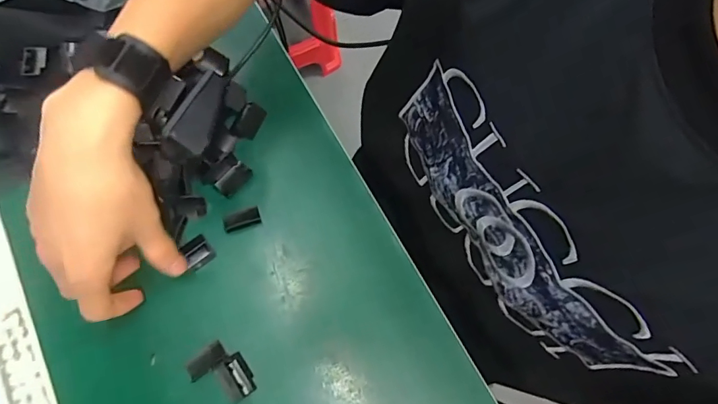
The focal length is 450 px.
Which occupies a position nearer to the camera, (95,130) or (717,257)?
(717,257)

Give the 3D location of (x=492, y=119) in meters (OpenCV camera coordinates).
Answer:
(0.074, -0.046, 0.253)

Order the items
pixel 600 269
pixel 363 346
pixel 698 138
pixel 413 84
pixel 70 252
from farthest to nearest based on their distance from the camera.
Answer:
pixel 363 346 > pixel 413 84 > pixel 70 252 > pixel 600 269 > pixel 698 138

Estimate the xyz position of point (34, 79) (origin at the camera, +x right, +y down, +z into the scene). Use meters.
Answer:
(-0.299, -0.113, 0.390)

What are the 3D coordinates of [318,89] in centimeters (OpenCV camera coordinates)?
(-12.3, -33.6, 131.1)

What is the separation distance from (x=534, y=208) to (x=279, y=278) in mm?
217

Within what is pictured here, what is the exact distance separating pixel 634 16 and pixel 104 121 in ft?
0.897

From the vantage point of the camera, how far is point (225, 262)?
0.374 m

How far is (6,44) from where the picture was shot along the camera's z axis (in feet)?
1.329

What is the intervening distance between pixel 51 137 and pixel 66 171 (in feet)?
0.075

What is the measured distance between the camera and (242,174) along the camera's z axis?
0.393 m

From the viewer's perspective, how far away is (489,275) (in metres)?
0.323

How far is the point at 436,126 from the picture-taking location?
305 millimetres

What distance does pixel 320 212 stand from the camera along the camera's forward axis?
39.5cm

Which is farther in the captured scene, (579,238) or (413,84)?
(413,84)

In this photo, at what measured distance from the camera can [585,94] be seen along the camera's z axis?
0.670 ft

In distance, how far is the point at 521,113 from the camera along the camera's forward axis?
9.28 inches

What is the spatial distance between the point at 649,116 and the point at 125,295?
0.349 metres

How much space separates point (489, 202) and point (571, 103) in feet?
0.281

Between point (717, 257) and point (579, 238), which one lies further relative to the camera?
point (579, 238)

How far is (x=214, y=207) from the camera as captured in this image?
0.384 m

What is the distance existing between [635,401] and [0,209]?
1.640 feet

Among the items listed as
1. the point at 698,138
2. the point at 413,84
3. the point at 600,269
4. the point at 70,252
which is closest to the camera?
the point at 698,138
